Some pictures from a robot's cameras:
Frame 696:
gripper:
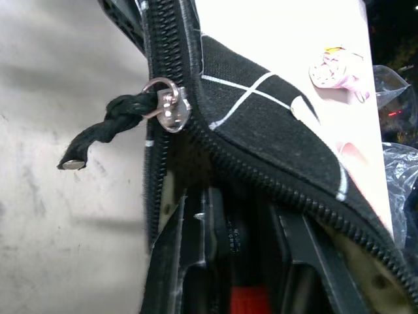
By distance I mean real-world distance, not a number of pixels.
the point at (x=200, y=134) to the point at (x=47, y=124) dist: 12.3 cm.
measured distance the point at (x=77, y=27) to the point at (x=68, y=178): 10.4 cm.
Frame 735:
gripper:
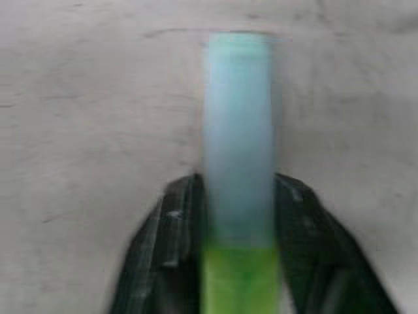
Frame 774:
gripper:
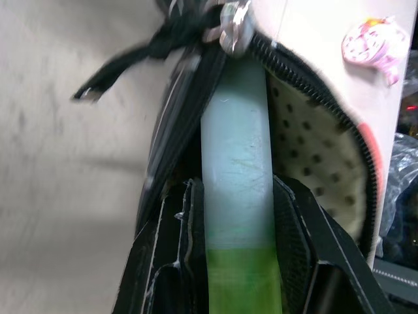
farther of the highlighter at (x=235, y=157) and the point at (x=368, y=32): The point at (x=368, y=32).
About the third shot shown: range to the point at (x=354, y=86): 39.0 cm.
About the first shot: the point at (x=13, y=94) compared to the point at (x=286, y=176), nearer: The point at (x=286, y=176).
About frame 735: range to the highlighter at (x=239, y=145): 8.7 cm.
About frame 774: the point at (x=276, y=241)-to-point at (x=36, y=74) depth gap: 5.9 cm.
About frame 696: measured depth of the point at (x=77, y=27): 17.5 cm.
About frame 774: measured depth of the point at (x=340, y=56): 36.5 cm.
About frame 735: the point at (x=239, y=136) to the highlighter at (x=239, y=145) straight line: 0.3 cm.
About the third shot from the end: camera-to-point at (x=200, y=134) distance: 7.4 cm.
